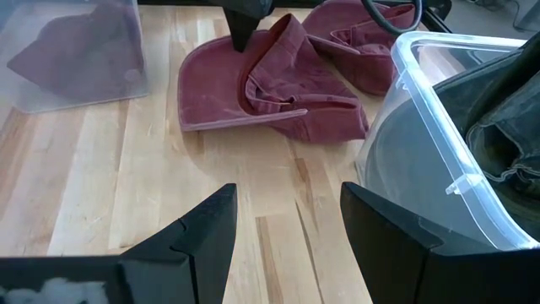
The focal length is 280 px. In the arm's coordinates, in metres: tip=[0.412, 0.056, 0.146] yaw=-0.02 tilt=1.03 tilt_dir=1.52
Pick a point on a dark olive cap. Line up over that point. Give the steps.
Dark olive cap: pixel (499, 110)
Going straight down, the gripper lands at: (269, 289)
Gap right in the image ≈ 0.189 m
Gap up in the image ≈ 0.120 m
Image right, in the arm's axes = (cos(yaw), sin(yaw)) = (cos(-0.02), sin(-0.02)) = (1.000, -0.020)
Image up, in the arm's axes = (-sin(yaw), cos(yaw)) = (0.020, 1.000)
Move = gap right * image right + gap up * image up = 0.189 * (1.000, -0.020) + 0.120 * (0.020, 1.000) = (0.191, 0.116) m
New position = tip + move = (0.412, 0.056) + (0.191, 0.116) = (0.603, 0.172) m
Length of the move = sqrt(0.191^2 + 0.116^2) = 0.223 m
Lined up before moving (within 0.02 m)? 0.223 >= 0.02, so no
